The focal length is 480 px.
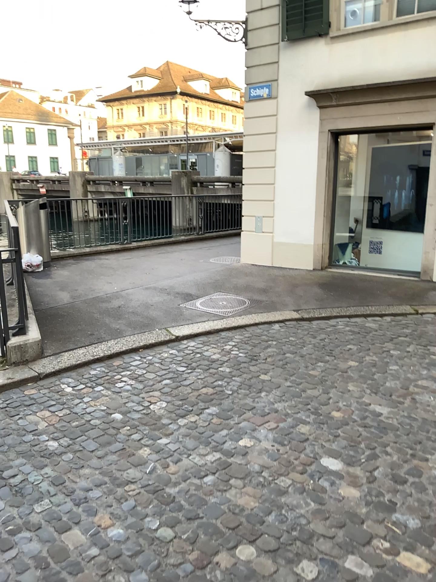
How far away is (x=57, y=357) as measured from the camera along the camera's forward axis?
451 centimetres

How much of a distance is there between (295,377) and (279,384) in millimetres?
183

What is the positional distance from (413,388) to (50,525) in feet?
8.50

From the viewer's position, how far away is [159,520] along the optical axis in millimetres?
2289

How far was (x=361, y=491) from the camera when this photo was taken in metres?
2.42

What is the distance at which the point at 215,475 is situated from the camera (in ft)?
8.60

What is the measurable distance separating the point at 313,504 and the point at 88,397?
78.7 inches

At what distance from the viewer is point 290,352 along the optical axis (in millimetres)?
4445

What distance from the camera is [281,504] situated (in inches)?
92.4

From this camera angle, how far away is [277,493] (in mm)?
2436

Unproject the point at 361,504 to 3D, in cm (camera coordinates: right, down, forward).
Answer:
(68, 103, 232)

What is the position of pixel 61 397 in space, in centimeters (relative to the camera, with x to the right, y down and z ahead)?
(-121, 83, 371)

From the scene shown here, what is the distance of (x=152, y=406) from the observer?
11.5ft

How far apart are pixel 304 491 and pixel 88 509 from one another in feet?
3.53

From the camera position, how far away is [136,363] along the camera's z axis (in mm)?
4363

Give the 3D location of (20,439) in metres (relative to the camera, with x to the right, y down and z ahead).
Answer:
(-1.27, 0.96, 3.11)
